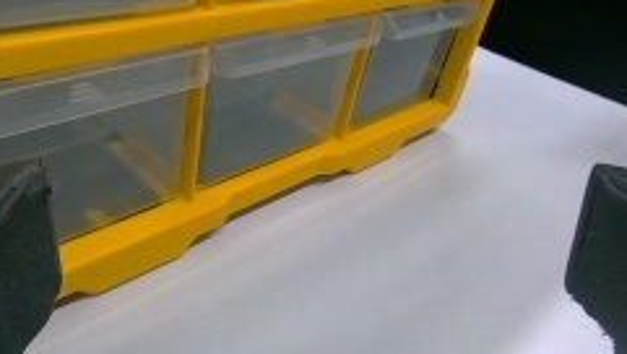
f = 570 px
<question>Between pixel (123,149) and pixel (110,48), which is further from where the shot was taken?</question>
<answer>pixel (123,149)</answer>
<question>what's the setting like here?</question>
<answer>it's a plain, pale tabletop-like surface with a dark area behind it.</answer>
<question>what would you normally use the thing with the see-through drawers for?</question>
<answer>storing and sorting small parts</answer>
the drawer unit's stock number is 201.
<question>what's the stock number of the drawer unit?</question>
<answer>the drawer unit's stock number is 201.</answer>
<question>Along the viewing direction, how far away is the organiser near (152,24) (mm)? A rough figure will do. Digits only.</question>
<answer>210</answer>
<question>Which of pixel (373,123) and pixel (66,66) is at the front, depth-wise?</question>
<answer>pixel (66,66)</answer>
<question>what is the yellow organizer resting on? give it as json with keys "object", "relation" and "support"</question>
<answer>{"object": "yellow organizer", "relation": "on", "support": "white surface"}</answer>
